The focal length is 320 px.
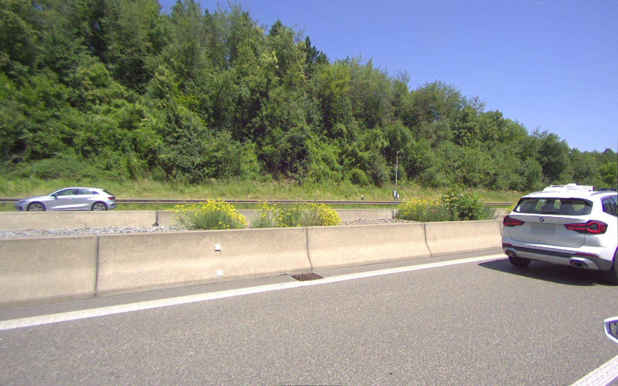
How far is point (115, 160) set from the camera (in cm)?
2761

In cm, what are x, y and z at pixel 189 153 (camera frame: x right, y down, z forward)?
(-1157, -378, 3006)

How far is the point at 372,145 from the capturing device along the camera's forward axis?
43.5 m

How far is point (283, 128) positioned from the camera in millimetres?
40396

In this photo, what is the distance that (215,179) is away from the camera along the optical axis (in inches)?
1140

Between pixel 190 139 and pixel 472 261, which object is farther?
pixel 190 139

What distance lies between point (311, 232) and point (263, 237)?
105cm

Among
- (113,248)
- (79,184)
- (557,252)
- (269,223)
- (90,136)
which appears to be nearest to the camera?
(113,248)

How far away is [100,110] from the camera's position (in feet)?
103

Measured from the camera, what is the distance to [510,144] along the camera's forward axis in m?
67.1

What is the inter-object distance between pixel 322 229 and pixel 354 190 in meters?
30.4

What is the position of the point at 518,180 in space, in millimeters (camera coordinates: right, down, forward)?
(39263, -2768, 60197)

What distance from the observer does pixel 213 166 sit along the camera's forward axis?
103 ft

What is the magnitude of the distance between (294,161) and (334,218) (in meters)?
31.8

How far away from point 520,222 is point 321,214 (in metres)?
3.77

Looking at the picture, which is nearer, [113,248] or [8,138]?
[113,248]

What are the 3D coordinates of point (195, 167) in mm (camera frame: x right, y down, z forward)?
(-11054, -2575, 30288)

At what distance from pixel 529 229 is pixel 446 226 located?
121 inches

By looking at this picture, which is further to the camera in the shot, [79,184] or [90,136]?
[90,136]

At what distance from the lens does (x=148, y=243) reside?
493cm

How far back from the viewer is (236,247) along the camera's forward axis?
18.5 feet

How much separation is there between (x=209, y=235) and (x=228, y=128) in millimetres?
33903

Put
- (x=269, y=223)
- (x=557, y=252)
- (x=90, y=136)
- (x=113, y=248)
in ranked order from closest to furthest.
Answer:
(x=113, y=248) < (x=557, y=252) < (x=269, y=223) < (x=90, y=136)
